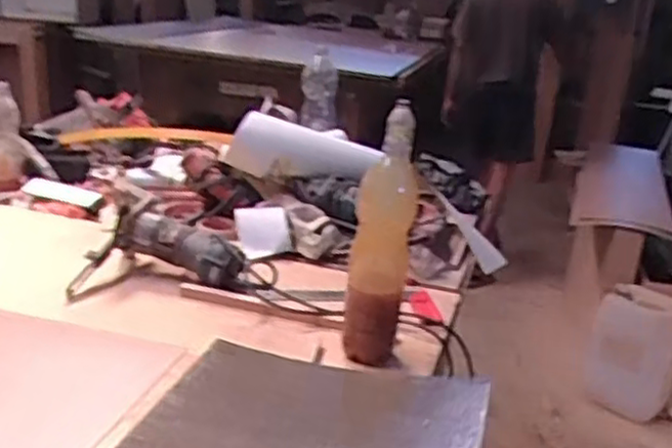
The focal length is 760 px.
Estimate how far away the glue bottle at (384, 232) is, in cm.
108.5
